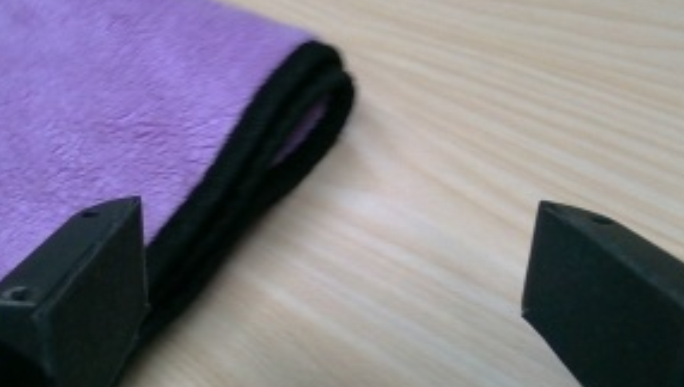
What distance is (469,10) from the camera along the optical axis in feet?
0.743

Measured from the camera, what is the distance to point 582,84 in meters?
0.200

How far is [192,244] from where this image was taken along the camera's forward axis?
5.66 inches

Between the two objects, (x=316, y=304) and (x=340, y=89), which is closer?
(x=316, y=304)

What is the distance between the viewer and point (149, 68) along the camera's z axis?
0.592 feet

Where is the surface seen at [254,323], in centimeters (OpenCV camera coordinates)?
(-2.5, 3.6, 14.4)

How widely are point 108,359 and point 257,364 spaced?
0.065 meters

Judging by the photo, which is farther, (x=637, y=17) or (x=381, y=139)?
(x=637, y=17)

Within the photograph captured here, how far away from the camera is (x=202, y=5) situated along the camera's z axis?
197mm

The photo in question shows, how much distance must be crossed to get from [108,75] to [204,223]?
0.078 meters

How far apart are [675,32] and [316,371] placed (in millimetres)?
192

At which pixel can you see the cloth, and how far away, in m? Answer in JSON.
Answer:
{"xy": [15, 127], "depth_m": 0.168}

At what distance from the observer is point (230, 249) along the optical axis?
0.155 metres

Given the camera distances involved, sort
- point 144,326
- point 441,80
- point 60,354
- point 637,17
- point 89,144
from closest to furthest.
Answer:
point 60,354, point 144,326, point 89,144, point 441,80, point 637,17

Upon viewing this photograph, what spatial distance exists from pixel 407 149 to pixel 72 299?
0.133m

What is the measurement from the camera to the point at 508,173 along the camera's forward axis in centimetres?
17.6

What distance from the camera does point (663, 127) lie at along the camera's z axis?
18.7cm

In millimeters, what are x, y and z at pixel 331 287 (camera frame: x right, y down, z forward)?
(-4, 27, 151)
